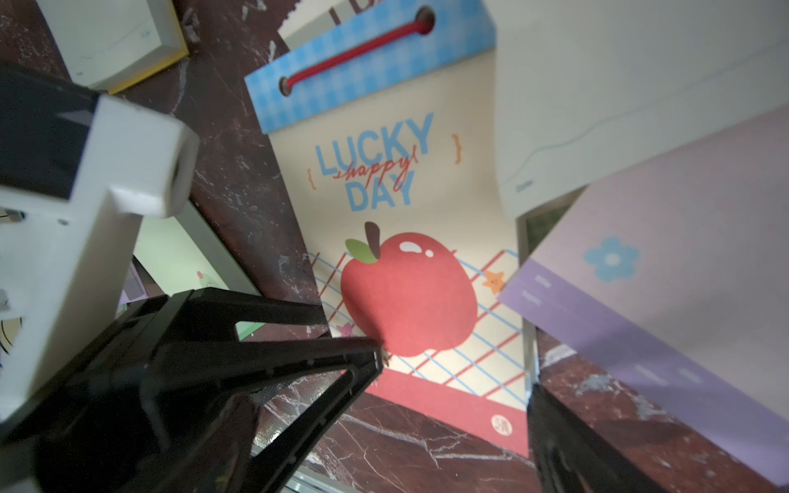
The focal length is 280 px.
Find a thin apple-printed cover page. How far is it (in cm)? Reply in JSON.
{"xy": [387, 163], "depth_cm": 9.7}
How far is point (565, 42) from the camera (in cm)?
6.7
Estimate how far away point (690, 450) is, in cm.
10.7
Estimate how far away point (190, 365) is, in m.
0.086
